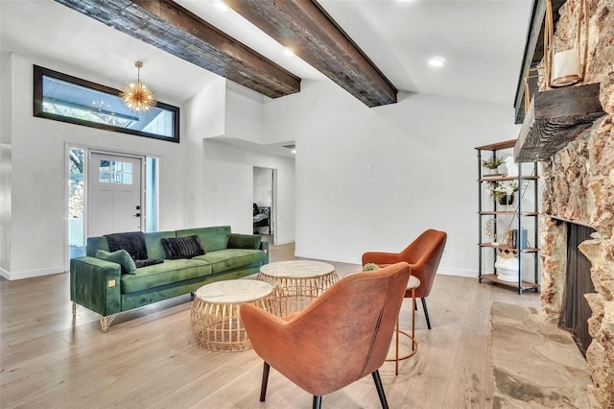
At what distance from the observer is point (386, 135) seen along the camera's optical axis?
208 inches

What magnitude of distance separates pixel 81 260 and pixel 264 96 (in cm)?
471

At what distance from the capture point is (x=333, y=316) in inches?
52.9

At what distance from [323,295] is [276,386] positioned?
105 centimetres

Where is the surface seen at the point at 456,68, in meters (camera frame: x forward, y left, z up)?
(3.46, -1.66, 1.51)

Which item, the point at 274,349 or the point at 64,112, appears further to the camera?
the point at 64,112

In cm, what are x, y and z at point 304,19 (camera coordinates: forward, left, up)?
(277, 2, 165)

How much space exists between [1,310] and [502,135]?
6.41 meters

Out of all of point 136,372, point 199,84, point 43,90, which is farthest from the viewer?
point 199,84

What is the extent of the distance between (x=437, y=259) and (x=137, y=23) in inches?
153

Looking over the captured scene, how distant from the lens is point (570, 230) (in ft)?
7.24

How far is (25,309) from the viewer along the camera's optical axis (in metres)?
3.30

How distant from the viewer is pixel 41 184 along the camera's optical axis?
15.5 feet

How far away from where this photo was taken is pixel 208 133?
6.05 meters

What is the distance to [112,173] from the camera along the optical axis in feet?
18.7

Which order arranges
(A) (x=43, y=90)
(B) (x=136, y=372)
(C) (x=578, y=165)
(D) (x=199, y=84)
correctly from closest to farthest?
1. (C) (x=578, y=165)
2. (B) (x=136, y=372)
3. (A) (x=43, y=90)
4. (D) (x=199, y=84)

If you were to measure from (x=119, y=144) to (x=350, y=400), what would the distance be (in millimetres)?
5708

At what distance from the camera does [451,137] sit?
4.74m

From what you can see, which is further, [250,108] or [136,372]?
[250,108]

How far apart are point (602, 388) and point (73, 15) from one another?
5.88 metres

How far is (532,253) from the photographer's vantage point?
13.5 ft

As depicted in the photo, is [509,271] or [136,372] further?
[509,271]

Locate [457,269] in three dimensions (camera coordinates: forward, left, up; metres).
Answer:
(4.73, -2.29, -0.99)
